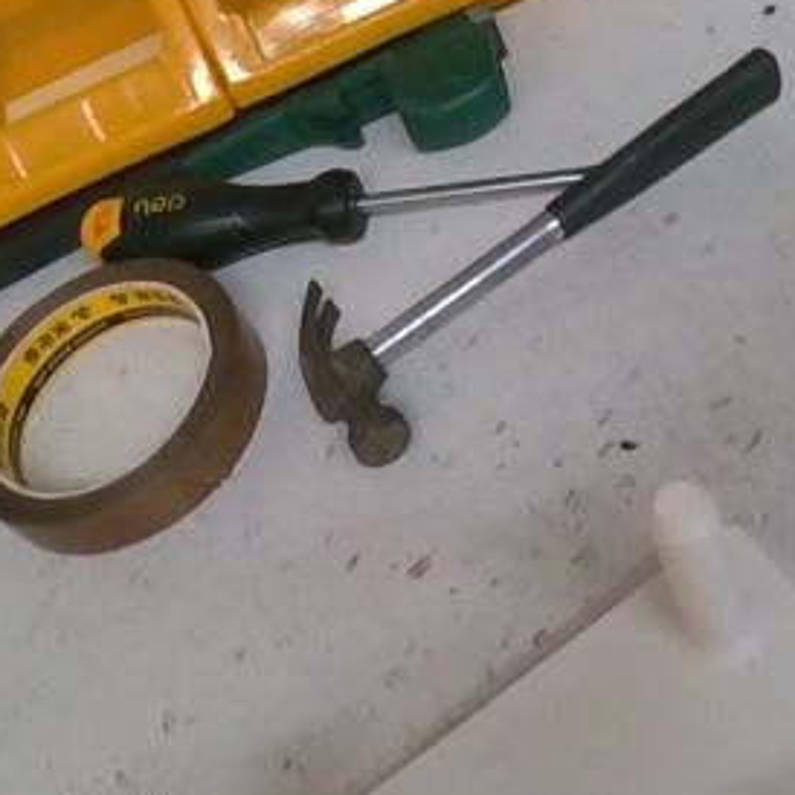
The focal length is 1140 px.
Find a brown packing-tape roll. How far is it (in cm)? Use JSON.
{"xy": [105, 517], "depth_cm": 32.4}
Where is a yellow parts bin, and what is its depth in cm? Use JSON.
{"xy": [4, 15], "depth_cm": 49.5}
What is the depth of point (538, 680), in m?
0.266
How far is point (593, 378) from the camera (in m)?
0.320
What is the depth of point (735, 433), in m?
0.298
